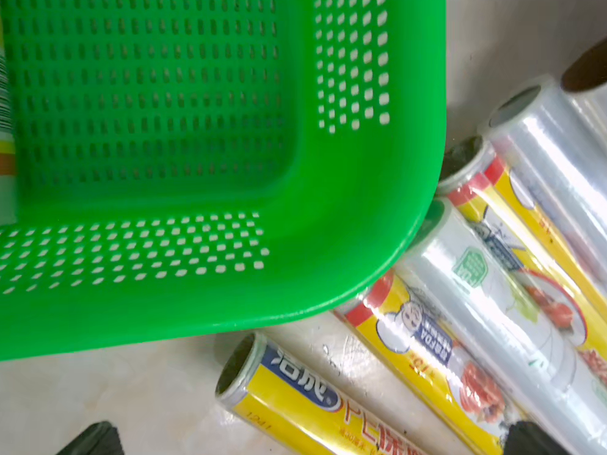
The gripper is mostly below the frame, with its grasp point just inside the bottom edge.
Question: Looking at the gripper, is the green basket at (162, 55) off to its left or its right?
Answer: left

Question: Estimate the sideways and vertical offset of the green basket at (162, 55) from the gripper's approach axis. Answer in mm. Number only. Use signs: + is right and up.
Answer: (-77, 62)

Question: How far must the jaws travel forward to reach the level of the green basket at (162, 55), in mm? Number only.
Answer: 166

